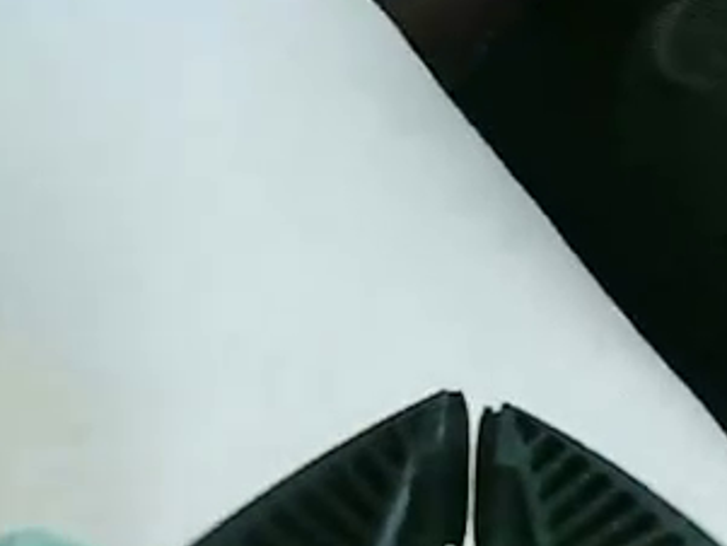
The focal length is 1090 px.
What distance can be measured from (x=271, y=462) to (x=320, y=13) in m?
0.223

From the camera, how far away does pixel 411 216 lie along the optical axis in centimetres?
49.0

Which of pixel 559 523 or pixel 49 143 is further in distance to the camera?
pixel 49 143

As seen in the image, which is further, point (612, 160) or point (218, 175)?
point (612, 160)

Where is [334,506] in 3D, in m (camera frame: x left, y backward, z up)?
(0.003, -0.113, -0.024)

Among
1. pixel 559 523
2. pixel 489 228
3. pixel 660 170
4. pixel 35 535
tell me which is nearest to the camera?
pixel 559 523

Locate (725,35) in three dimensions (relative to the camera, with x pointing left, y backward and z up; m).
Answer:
(-0.207, -0.601, 0.137)

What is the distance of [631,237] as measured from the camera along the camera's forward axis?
700 millimetres

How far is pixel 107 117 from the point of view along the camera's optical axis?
45.4 cm

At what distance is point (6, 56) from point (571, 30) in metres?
0.398

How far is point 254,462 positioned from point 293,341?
0.172 feet

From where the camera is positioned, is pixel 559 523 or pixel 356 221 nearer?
pixel 559 523

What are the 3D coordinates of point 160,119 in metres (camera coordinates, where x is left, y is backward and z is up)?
(0.082, -0.464, 0.063)

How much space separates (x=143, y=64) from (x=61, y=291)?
0.112 m

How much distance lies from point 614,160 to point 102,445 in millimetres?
418

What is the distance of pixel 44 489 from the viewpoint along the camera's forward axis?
0.381m

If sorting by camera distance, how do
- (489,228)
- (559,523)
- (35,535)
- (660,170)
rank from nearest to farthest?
(559,523), (35,535), (489,228), (660,170)

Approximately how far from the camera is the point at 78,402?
15.66 inches

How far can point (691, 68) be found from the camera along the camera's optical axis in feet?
2.080

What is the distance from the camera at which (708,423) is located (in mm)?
501

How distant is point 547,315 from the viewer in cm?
49.3

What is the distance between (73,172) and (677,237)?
387 millimetres

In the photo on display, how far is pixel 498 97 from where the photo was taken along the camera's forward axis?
2.516ft
